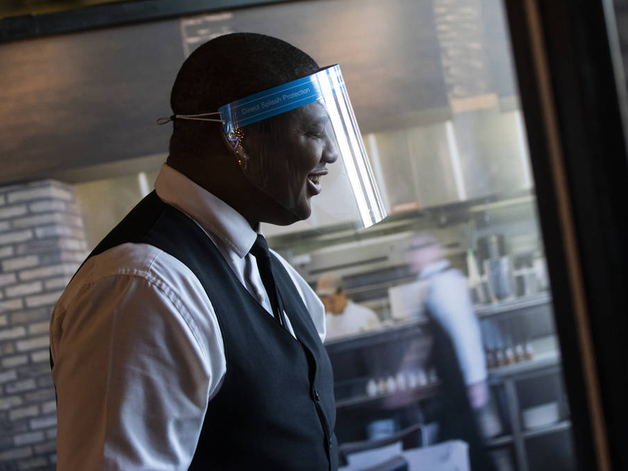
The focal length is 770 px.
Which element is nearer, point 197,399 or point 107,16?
point 197,399

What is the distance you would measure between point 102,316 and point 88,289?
5 centimetres

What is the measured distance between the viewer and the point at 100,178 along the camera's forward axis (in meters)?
2.17

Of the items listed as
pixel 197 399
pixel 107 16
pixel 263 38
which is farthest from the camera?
pixel 107 16

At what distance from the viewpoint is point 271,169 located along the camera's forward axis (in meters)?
1.34

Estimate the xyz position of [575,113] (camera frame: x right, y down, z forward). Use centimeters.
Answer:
(16, -7, 46)

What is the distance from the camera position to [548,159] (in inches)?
19.1

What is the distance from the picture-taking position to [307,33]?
7.46 ft

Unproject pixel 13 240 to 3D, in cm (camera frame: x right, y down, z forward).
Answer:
(-84, 1, 216)

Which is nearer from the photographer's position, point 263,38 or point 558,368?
point 263,38

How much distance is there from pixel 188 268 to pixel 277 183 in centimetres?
27

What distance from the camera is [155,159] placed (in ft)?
7.23

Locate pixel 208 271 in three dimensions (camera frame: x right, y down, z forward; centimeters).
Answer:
(-17, 6, 121)

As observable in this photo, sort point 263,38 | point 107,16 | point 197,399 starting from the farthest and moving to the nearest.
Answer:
point 107,16, point 263,38, point 197,399

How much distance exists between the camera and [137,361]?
1.02m

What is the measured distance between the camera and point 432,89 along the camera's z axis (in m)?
2.36

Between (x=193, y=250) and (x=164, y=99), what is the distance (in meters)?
1.10

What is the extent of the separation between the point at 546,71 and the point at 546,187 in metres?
0.07

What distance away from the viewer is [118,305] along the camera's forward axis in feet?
3.42

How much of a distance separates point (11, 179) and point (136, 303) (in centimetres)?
128

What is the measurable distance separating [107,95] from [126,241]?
3.69 ft

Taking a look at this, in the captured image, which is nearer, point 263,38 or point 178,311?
point 178,311

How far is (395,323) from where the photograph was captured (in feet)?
7.65
